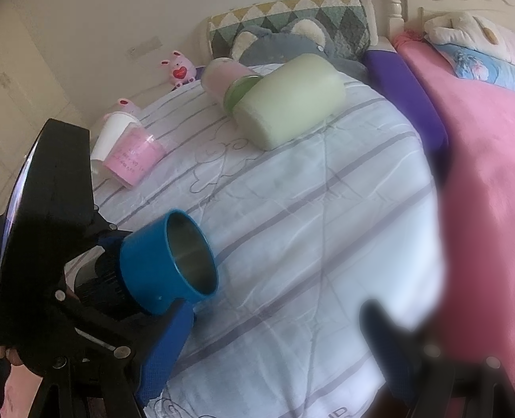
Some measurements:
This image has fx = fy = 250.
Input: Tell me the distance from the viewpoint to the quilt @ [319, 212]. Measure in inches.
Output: Close to 7.5 in.
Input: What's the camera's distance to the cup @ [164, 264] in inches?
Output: About 5.3 in from the camera.
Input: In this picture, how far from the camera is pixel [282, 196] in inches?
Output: Looks like 8.3 in.
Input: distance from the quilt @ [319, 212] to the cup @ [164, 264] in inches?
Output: Around 4.8 in.
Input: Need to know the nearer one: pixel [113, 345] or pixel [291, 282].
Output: The closer one is pixel [113, 345].
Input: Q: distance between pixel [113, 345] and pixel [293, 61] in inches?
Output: Somewhere around 11.5 in.
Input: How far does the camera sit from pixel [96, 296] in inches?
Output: 5.5 in.
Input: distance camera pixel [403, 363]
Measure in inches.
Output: Roughly 2.3 in from the viewpoint.
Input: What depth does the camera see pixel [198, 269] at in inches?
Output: About 6.7 in.
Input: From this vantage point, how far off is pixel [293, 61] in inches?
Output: It's roughly 9.0 in from the lens.
